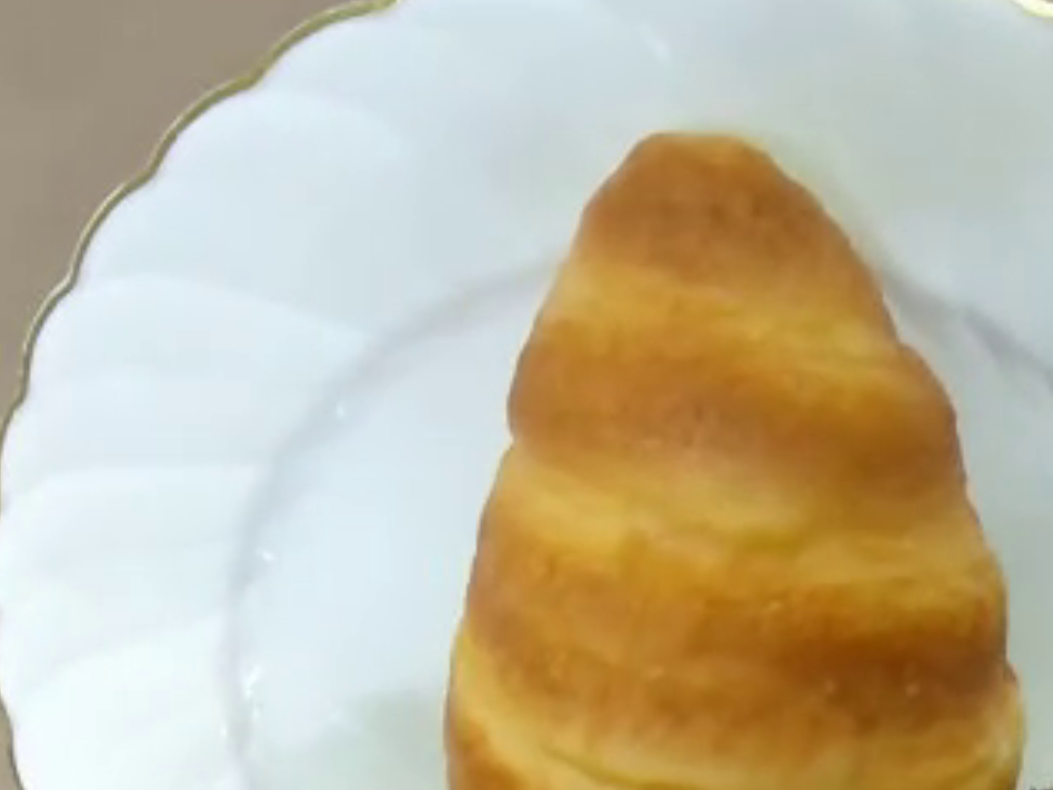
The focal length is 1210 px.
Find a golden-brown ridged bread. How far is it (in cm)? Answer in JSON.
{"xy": [721, 611], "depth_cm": 11.7}
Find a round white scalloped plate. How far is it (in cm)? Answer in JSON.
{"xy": [241, 515], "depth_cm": 16.1}
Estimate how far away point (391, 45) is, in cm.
13.4
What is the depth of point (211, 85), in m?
0.153
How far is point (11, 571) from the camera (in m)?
0.168
